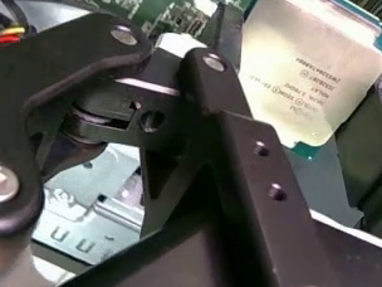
Let me know whether the cpu at <314, 77> is farther from the camera than 8 centimetres. -> Yes.
How far does the camera sit from the point at <353, 117>? A rough figure will do. Say it as you would aloud. -> Fifteen centimetres.
the point at <53, 185> vs the point at <369, 228>, which is further away -> The point at <53, 185>.
what is distance of the point at <116, 57> to the camera
A rough figure will do. Say it as you would aloud. -> Ten centimetres.
How far off is the point at <24, 12> from whoever took this picture? A rough figure will do. Say it as you would aloud. -> Thirty-six centimetres.
Straight-line distance, the cpu at <314, 77> to the point at <24, 12>? A rough figure will do. Say it as you would aloud. -> Twenty-seven centimetres.
